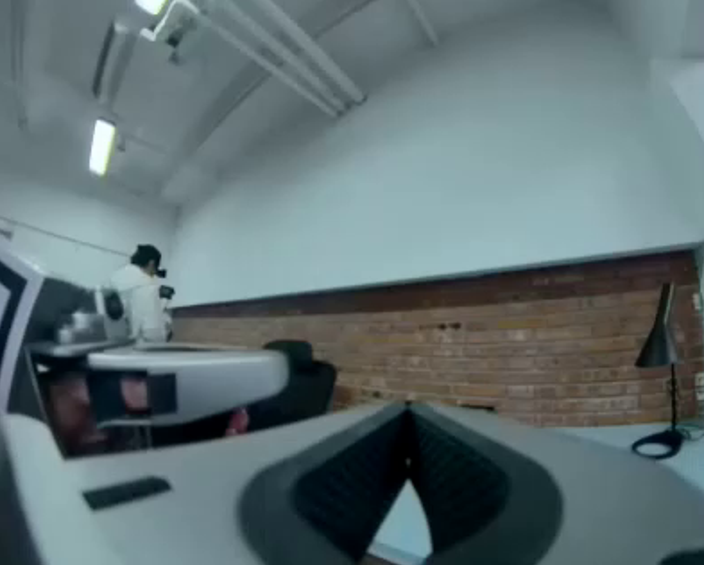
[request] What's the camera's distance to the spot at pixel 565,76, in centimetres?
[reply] It's about 80.0 centimetres away.
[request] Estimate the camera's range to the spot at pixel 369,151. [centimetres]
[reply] Looks like 151.4 centimetres.
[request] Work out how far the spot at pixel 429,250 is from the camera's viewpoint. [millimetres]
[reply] 1138 millimetres from the camera.
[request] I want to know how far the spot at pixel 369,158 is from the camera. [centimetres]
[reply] Estimated at 150.2 centimetres.
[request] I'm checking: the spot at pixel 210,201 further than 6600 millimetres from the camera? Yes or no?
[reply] no
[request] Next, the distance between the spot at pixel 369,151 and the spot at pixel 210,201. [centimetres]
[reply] Around 254.7 centimetres, point to point.
